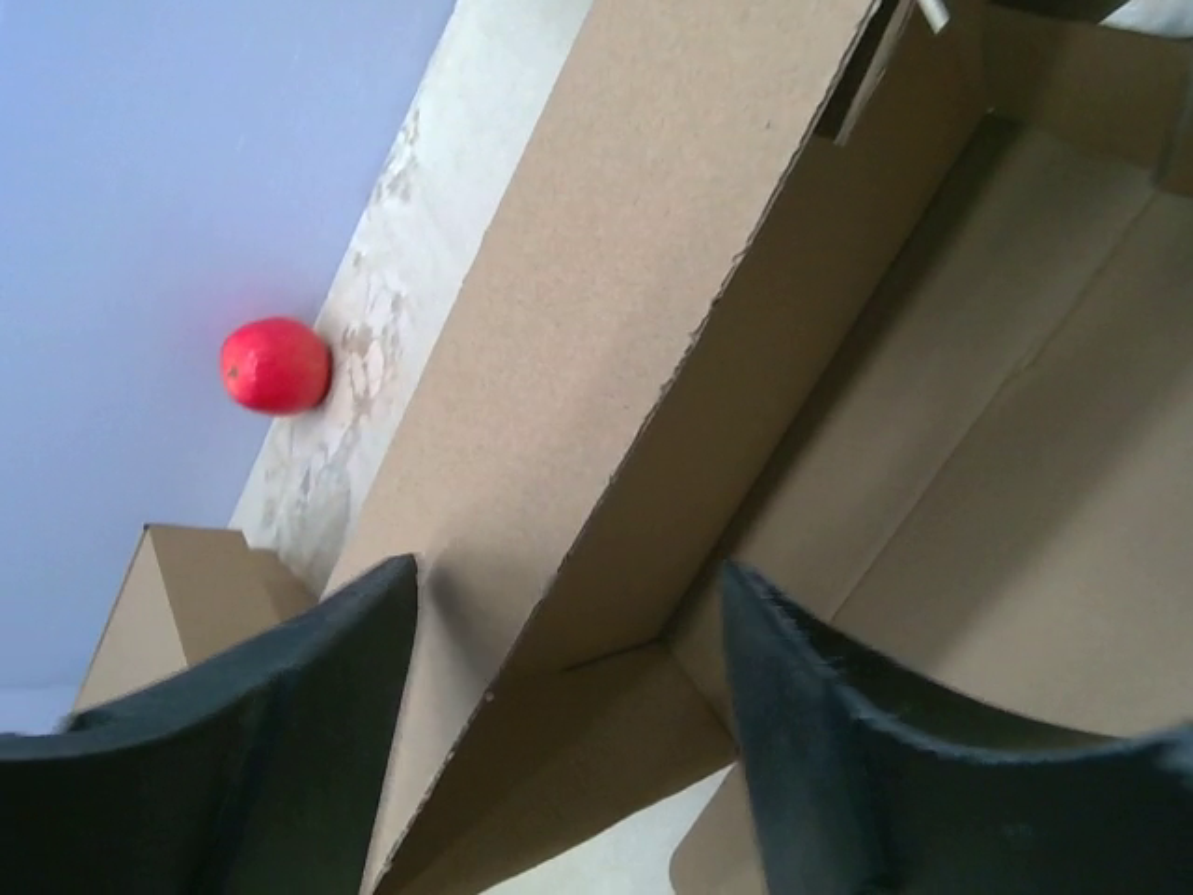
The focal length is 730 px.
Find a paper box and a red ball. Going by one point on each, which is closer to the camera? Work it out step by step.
Paper box: pixel (871, 358), depth ≈ 28.3 cm
Red ball: pixel (274, 362), depth ≈ 53.7 cm
Depths: 28.3 < 53.7
Closer to the camera: paper box
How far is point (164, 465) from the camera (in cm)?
61.2
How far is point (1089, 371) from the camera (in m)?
0.235
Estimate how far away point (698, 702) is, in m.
0.311
